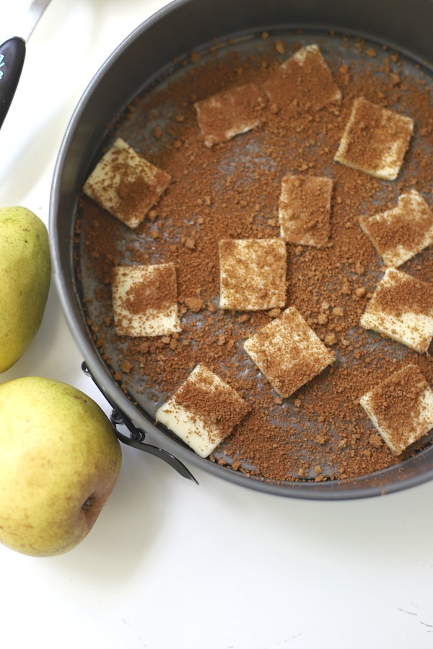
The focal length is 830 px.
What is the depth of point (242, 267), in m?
0.453
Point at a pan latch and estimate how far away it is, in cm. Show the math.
Pixel: (141, 436)
Opposite edges: (81, 368), (197, 482)
Size in pixels = √((197 − 81)² + (482 − 368)²) = 163 px
Real size ≈ 8.4 cm
Depth = focal length × real size / size in pixels = 830 × 8.4 / 163 = 42.8 cm
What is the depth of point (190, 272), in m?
0.458
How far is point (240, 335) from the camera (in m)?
0.456
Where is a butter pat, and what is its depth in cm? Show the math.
Pixel: (203, 411)
Opposite edges: (175, 433), (232, 388)
Size in pixels = √((232 − 175)² + (433 − 388)²) = 73 px
Real size ≈ 3.9 cm
Depth = focal length × real size / size in pixels = 830 × 3.9 / 73 = 44.3 cm
